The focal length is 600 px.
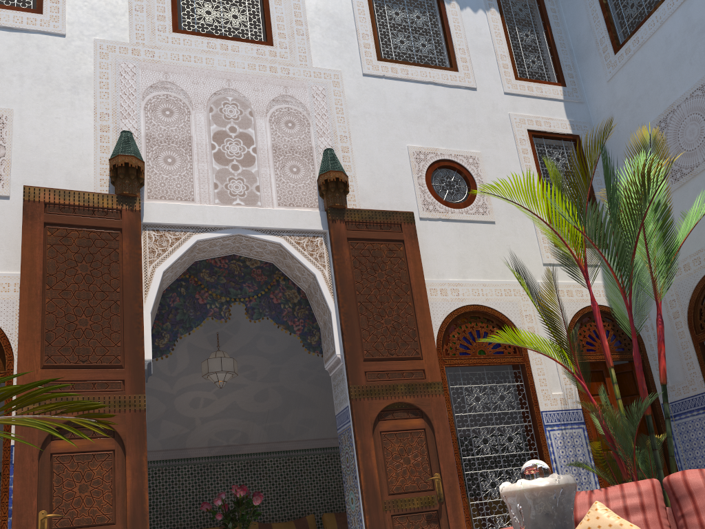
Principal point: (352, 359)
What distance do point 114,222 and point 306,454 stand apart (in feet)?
9.82

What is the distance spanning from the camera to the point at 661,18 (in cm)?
408

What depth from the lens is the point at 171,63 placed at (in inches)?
147

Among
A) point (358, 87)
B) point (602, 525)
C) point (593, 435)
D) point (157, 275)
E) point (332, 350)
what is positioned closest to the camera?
point (602, 525)

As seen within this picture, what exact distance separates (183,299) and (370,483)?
5.11 feet

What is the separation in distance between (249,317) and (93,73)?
1.70 m

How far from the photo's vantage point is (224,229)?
11.5 feet

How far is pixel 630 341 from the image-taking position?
165 inches

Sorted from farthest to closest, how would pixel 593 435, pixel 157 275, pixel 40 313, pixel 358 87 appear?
pixel 358 87 > pixel 593 435 > pixel 157 275 > pixel 40 313

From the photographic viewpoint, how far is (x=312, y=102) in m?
3.97

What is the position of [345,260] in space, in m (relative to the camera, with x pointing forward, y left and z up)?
(3.61, 0.04, 0.60)

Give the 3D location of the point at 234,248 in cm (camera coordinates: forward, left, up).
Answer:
(369, 72, 68)

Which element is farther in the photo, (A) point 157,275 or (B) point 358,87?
(B) point 358,87

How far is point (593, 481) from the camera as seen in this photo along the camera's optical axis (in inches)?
147

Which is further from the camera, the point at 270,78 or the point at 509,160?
the point at 509,160

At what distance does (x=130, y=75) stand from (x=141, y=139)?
17.7 inches

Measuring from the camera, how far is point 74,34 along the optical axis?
3.61 m

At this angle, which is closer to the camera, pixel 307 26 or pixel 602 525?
pixel 602 525

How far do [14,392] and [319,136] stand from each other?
2.53m

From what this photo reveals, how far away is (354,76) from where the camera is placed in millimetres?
4157

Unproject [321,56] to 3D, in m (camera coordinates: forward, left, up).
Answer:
(4.13, 0.21, 2.07)

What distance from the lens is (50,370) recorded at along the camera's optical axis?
290cm

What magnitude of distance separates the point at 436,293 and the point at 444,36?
218cm
